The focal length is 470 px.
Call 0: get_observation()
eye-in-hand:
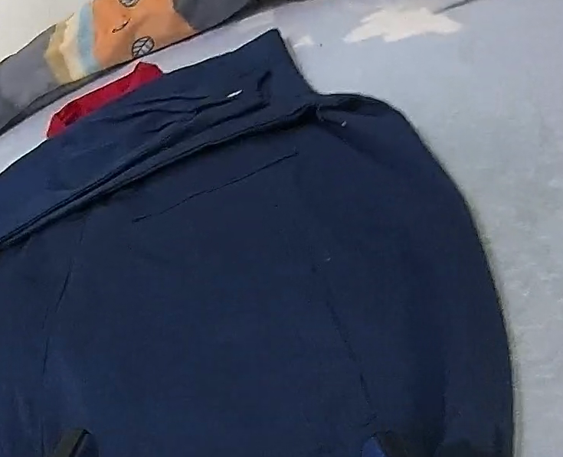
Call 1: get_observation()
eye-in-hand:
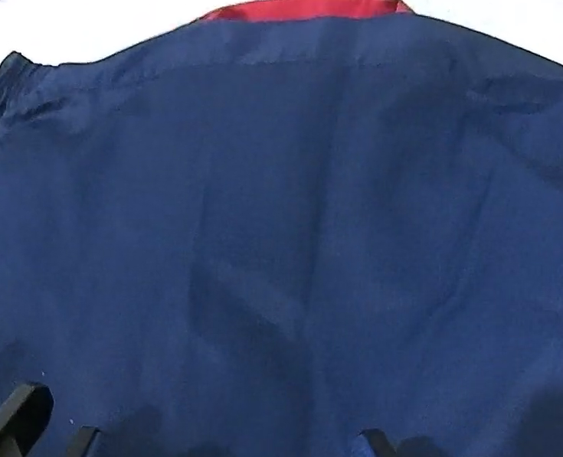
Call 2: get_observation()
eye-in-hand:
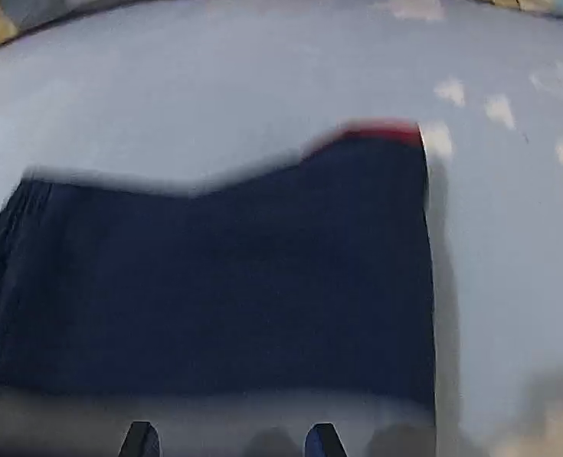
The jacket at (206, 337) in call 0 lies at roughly 220 mm from the camera.
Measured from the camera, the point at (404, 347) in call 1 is 159 mm away.
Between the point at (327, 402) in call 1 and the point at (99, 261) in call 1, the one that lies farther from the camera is the point at (99, 261) in call 1.
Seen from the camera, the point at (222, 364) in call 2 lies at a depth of 183 mm.
